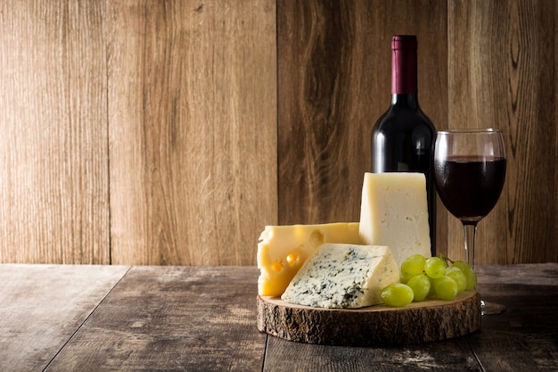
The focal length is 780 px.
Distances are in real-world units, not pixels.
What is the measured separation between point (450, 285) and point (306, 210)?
59cm

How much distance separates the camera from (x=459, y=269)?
1.05m

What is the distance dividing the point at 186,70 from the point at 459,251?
0.65 meters

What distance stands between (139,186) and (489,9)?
0.78 m

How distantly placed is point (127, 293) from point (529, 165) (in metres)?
0.82

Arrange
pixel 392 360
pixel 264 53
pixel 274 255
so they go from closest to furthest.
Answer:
pixel 392 360
pixel 274 255
pixel 264 53

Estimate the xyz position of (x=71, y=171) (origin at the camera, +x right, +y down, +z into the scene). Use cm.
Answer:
(-42, -3, 159)

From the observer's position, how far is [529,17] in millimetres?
1530

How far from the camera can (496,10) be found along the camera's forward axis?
153cm

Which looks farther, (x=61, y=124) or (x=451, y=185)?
(x=61, y=124)

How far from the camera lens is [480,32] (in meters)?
1.53

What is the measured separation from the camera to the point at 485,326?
1.07 meters

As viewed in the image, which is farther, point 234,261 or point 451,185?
point 234,261

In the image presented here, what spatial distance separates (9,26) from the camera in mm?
1569

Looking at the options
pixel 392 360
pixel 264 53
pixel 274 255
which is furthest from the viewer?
pixel 264 53

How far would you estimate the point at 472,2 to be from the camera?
5.00 feet

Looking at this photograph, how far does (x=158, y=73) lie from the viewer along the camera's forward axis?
61.4 inches

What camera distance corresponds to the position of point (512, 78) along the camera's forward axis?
1.54 metres

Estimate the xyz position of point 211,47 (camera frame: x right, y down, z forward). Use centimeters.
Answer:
(-13, -27, 155)

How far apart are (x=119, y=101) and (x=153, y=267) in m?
0.34

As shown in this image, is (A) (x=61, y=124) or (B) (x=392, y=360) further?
(A) (x=61, y=124)

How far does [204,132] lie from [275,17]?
27 cm

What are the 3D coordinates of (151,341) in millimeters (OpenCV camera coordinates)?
(-164, 200, 1012)
